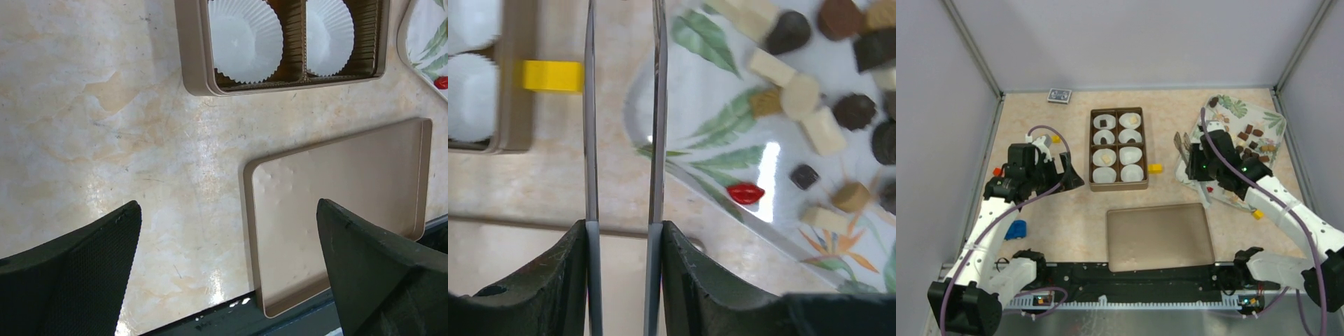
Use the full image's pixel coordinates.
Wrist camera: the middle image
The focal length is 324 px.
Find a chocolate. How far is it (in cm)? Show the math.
Location: (891, 143)
Opposite edges: (891, 120), (891, 164)
Size in pixels = 164 - 120 = 44 px
Real size ≈ 3.5 cm
Distance = focal length × real size / size in pixels = 324 × 3.5 / 44 = 25.8 cm
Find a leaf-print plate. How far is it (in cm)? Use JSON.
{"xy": [708, 90], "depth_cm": 27.9}
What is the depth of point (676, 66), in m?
0.28
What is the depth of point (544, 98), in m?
0.31
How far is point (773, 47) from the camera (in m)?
0.25
